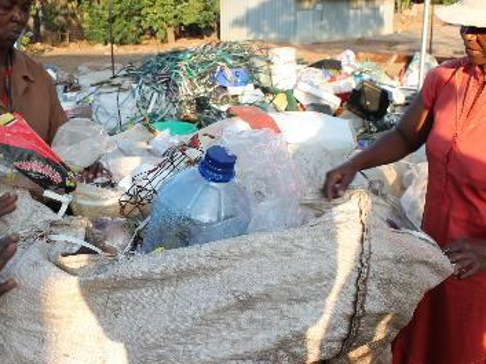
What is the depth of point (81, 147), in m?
1.707
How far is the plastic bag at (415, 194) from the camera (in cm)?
281.6
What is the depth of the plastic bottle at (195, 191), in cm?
130.4
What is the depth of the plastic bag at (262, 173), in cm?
152.8
